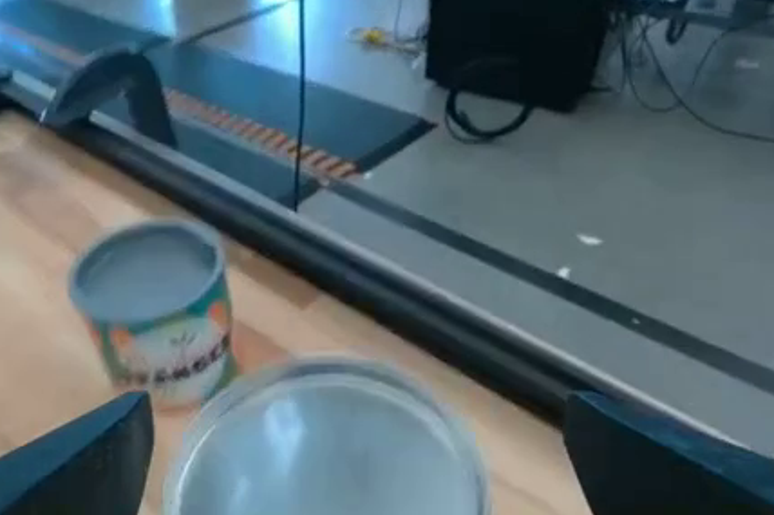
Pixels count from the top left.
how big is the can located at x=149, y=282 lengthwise about 8.0 centimetres
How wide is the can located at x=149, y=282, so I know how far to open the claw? about 5.6 centimetres
